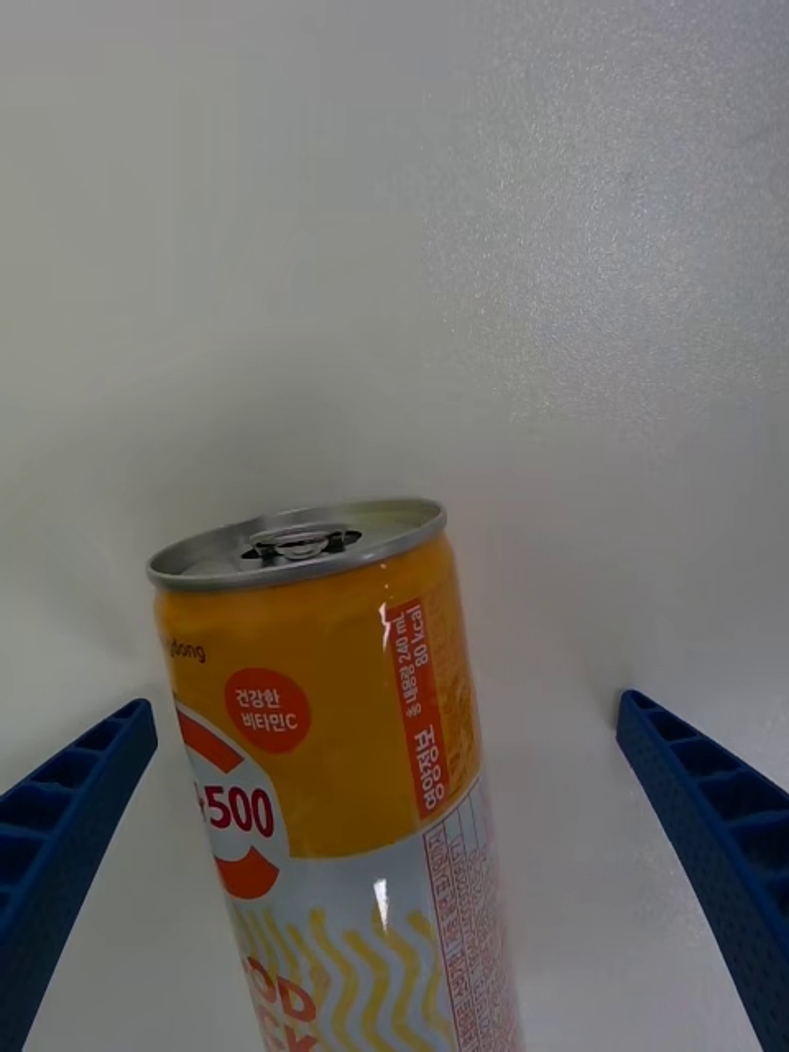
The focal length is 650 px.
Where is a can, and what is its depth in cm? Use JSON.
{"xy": [327, 710], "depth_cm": 9.4}
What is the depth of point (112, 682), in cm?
15.7
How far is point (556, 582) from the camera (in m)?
0.135
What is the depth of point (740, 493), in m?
0.125
